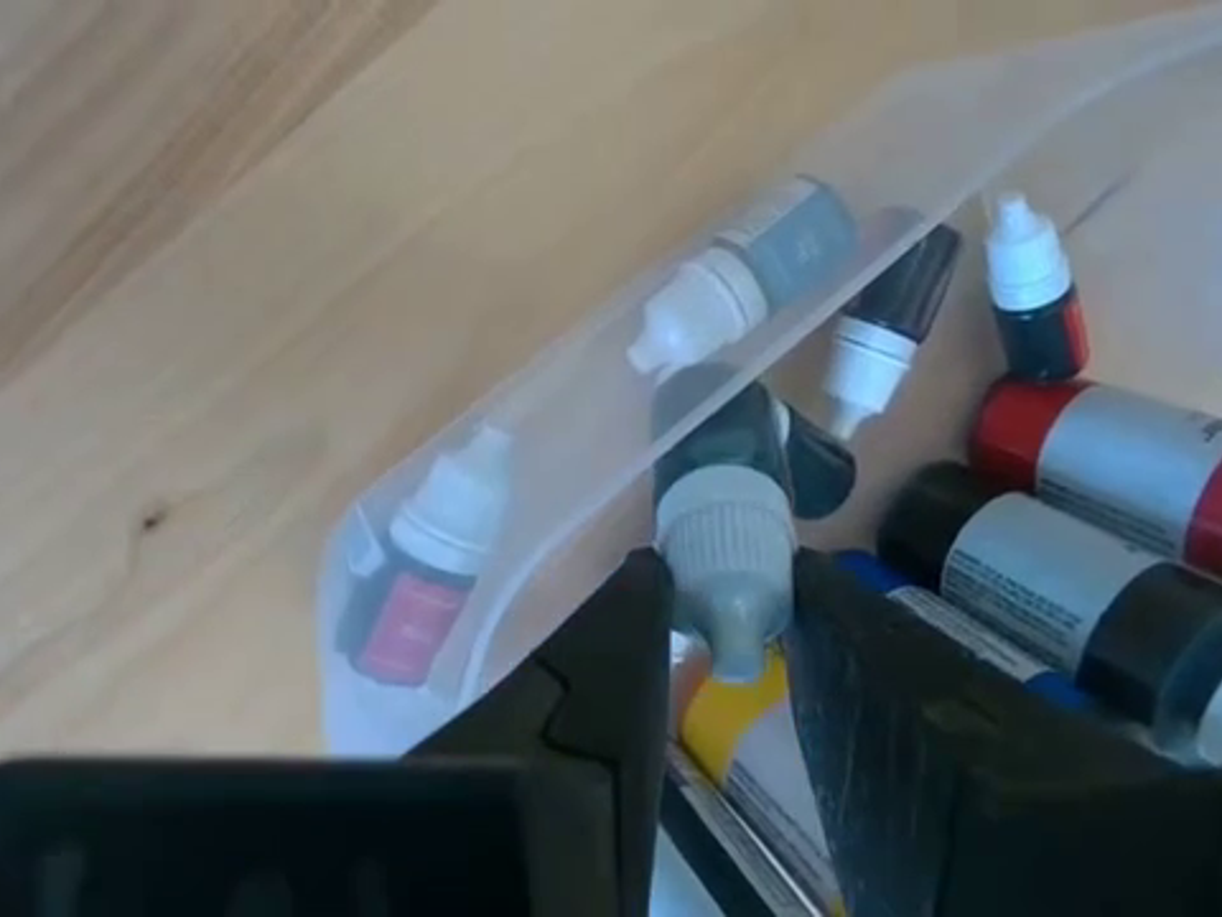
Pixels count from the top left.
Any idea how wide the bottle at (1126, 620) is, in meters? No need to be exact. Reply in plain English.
A gripper closing on the bottle at (1126, 620) needs an opening of about 0.03 meters.
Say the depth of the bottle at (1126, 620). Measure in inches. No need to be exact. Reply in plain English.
The camera is separated from the bottle at (1126, 620) by 6 inches.
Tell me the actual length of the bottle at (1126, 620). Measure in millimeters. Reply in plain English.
Along its longest axis, the bottle at (1126, 620) measures 77 millimeters.
